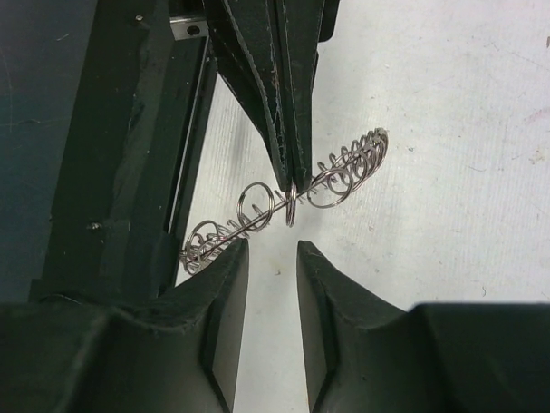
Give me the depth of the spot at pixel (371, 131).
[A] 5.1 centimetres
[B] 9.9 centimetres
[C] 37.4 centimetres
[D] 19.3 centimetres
[C]
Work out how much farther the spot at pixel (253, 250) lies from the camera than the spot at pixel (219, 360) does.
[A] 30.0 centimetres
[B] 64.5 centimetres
[A]
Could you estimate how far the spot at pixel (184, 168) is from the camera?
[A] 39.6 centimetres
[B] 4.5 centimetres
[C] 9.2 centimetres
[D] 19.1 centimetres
[A]
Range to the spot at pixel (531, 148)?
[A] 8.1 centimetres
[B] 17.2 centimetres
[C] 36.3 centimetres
[C]
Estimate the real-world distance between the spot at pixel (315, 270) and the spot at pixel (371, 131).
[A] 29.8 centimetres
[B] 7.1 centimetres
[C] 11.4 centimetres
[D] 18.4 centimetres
[A]
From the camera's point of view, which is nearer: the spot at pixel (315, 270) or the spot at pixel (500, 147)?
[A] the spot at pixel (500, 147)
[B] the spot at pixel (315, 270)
[B]
